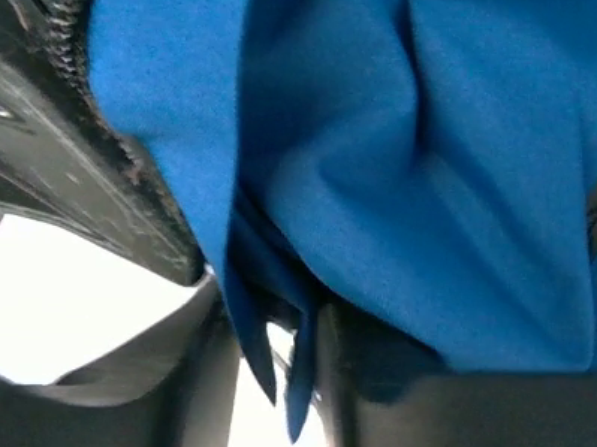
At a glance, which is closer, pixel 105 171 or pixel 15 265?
pixel 105 171

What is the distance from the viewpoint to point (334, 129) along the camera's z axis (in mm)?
106

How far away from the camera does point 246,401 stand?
0.288 m

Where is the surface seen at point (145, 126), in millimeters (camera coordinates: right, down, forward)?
(-22, -14, 83)

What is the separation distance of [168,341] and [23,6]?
0.173ft

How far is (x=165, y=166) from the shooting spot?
3.49 inches

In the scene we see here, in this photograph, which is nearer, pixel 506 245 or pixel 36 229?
pixel 506 245

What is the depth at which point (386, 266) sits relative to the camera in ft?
0.333

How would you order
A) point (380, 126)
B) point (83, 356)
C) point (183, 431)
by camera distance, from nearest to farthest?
point (183, 431)
point (380, 126)
point (83, 356)

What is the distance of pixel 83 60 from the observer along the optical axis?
81 mm

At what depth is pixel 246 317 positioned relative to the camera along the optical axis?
0.108m

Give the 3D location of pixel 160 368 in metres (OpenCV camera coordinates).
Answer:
(-0.018, 0.019, 0.079)

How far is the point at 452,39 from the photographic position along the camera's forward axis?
0.113m

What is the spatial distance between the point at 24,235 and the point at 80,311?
7.0cm

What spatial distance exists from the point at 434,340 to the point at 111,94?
67 millimetres

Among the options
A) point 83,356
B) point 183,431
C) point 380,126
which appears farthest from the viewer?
point 83,356

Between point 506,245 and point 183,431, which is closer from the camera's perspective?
point 183,431

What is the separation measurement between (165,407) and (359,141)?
0.058 meters

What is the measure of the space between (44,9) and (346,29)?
0.051 m

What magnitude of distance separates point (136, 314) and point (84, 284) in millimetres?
48

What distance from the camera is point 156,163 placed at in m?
0.090

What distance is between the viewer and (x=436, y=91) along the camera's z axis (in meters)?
0.114

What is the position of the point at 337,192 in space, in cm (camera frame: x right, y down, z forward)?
(0.7, -0.6, 10.2)
